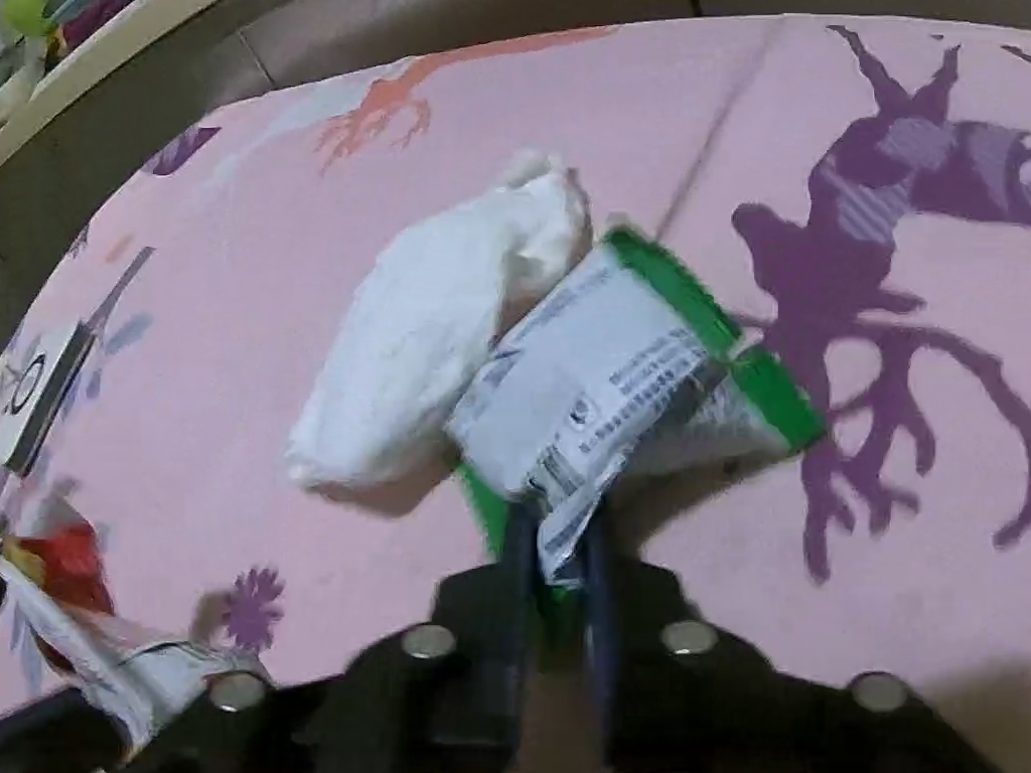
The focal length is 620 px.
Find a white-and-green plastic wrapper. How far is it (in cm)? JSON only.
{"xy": [628, 370], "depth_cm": 11.1}
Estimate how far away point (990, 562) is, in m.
0.093
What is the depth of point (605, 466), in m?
0.108
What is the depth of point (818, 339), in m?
0.136
